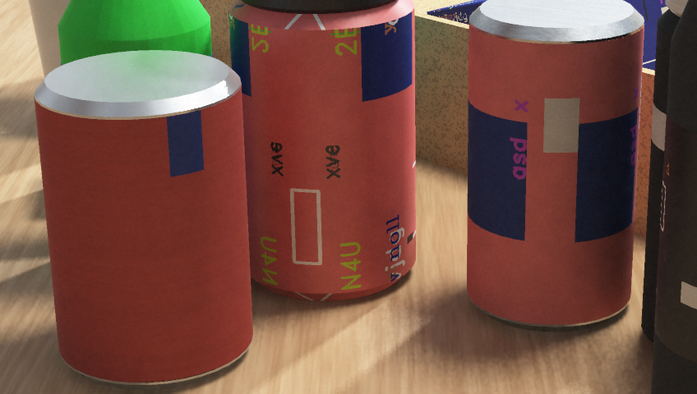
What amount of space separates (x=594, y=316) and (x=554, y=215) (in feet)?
0.155

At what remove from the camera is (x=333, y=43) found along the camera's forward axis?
1.917ft

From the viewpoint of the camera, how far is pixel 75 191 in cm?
53.5

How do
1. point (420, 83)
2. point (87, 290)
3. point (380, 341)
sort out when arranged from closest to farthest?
point (87, 290) < point (380, 341) < point (420, 83)

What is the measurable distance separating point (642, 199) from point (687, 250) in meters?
0.208

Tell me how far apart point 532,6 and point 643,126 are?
4.48 inches

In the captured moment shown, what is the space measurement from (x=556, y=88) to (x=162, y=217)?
0.492 ft

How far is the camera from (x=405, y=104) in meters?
0.613

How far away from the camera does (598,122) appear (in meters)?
0.566

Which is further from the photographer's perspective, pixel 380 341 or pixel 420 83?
pixel 420 83

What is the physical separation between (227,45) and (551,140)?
36.5 centimetres

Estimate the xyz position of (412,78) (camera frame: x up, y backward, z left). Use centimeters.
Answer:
(4.8, -61.6, -2.6)

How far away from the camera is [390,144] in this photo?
610 millimetres

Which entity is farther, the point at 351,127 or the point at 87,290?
the point at 351,127

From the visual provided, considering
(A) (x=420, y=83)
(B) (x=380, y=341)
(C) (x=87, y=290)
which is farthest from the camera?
(A) (x=420, y=83)

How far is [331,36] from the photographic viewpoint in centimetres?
58.3

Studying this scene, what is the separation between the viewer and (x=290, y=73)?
1.936ft

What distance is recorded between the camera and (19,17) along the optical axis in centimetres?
108.5

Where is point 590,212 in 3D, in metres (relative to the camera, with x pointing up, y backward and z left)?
(-0.006, -0.578, -0.091)

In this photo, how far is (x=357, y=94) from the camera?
594 mm

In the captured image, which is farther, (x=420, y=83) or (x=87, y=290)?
(x=420, y=83)

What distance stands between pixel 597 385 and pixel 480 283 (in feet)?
0.231

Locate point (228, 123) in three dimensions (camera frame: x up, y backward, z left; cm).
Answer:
(2.6, -54.1, 4.2)
